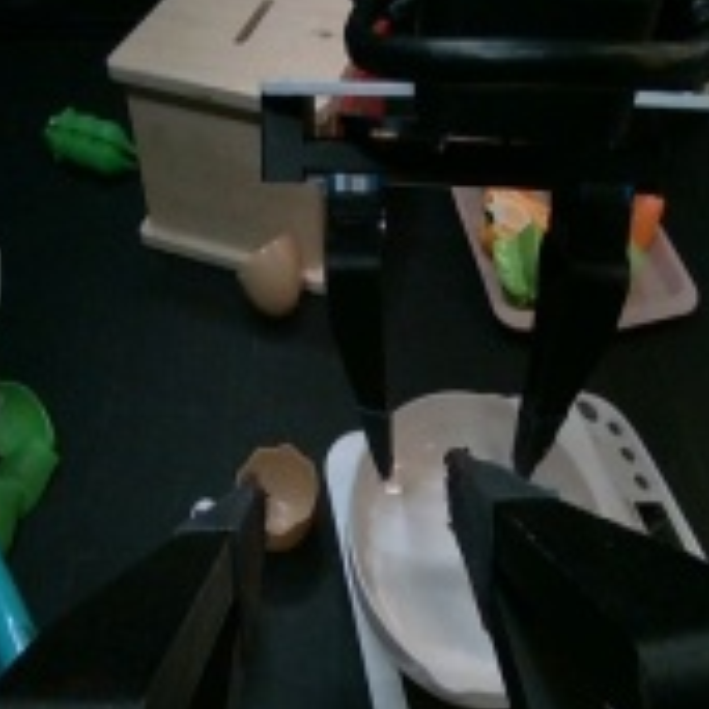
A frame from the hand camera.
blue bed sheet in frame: no
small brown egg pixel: (279, 491)
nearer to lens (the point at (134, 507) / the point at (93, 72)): the point at (134, 507)
